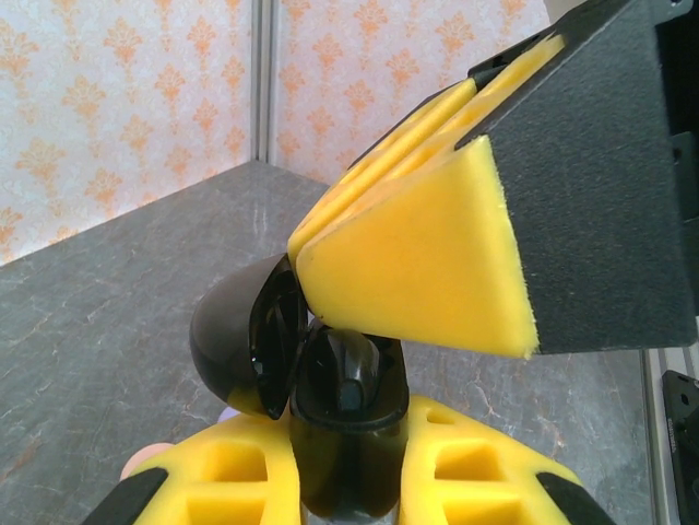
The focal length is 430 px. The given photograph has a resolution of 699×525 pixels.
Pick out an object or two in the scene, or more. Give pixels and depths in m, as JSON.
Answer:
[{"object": "glossy black charging case", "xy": [350, 406], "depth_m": 0.064}]

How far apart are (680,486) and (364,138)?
645 millimetres

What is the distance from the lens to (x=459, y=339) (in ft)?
0.224

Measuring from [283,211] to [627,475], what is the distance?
1.797ft

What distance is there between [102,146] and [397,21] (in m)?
0.478

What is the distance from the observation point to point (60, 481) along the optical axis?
31.7 cm

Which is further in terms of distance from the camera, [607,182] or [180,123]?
[180,123]

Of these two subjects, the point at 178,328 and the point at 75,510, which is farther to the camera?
the point at 178,328

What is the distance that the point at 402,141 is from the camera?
3.85 inches

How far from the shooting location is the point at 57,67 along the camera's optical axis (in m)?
0.509

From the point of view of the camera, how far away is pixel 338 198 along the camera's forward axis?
0.311 ft

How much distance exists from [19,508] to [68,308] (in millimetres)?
215

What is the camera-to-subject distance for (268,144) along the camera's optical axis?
882 mm

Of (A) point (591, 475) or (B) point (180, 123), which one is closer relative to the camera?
(A) point (591, 475)

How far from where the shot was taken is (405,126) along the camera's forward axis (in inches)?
4.35

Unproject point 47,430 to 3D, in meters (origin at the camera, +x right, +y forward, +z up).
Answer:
(-0.243, 0.348, -0.136)

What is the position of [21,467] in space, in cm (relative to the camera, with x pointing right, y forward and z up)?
(-24.4, 32.2, -15.4)

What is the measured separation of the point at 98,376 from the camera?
1.299 feet
